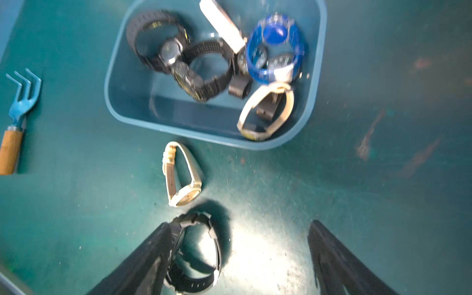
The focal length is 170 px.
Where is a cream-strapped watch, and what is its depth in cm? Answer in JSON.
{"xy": [182, 197], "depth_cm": 19.6}
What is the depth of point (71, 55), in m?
0.340
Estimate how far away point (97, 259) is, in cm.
25.1
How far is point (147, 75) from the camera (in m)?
0.250
